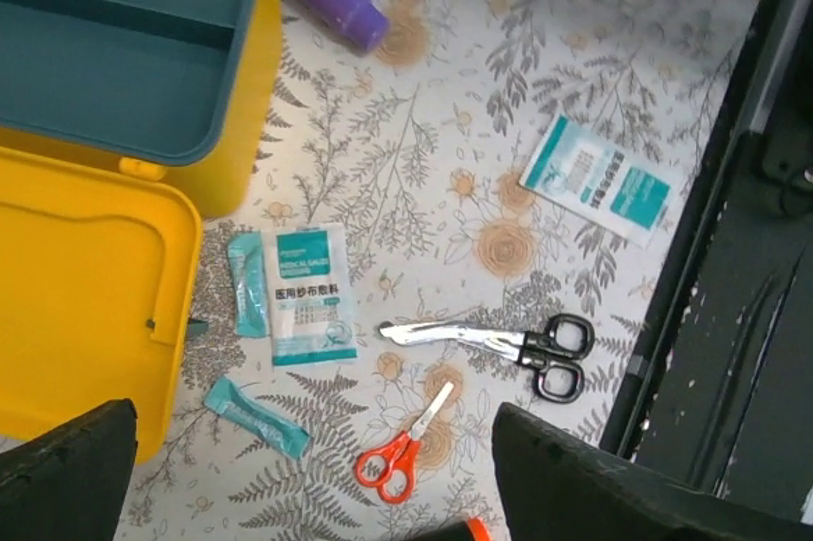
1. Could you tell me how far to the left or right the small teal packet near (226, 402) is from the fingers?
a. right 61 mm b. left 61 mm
b
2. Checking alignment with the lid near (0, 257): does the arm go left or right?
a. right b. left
b
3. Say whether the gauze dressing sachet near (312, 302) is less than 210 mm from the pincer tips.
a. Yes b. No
b
